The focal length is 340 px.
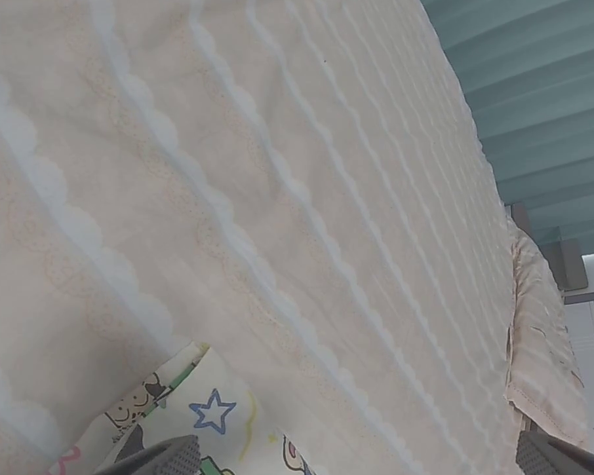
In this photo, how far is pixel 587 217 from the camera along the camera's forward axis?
1.22 metres

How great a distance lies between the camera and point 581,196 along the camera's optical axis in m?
1.18

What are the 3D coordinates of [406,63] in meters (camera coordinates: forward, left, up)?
(0.595, -0.197, 0.337)

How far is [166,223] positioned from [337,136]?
0.705 ft

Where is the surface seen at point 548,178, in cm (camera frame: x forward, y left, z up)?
(122.9, -107.9, 28.7)

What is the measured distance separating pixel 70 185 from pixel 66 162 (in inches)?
0.48

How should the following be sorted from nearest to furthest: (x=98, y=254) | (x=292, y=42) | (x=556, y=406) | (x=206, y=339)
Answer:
1. (x=98, y=254)
2. (x=206, y=339)
3. (x=292, y=42)
4. (x=556, y=406)

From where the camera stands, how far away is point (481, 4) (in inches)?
39.07

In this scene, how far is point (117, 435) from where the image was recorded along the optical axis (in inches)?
5.47

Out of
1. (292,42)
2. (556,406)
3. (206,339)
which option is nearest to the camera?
(206,339)

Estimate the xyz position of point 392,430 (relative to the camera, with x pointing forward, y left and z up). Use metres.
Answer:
(0.293, -0.090, -0.190)

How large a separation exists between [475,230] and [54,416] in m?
0.76

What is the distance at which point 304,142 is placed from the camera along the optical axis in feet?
0.99

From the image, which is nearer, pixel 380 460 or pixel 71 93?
pixel 71 93

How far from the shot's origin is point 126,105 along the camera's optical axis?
188 mm

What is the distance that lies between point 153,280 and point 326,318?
140 millimetres

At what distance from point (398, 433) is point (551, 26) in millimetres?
1388

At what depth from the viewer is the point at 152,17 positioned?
0.688 ft

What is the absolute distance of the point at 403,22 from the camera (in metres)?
0.67

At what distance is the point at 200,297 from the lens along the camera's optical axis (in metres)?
0.20

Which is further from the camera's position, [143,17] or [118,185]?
[143,17]

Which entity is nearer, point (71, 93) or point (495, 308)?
point (71, 93)

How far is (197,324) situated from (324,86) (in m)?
0.28
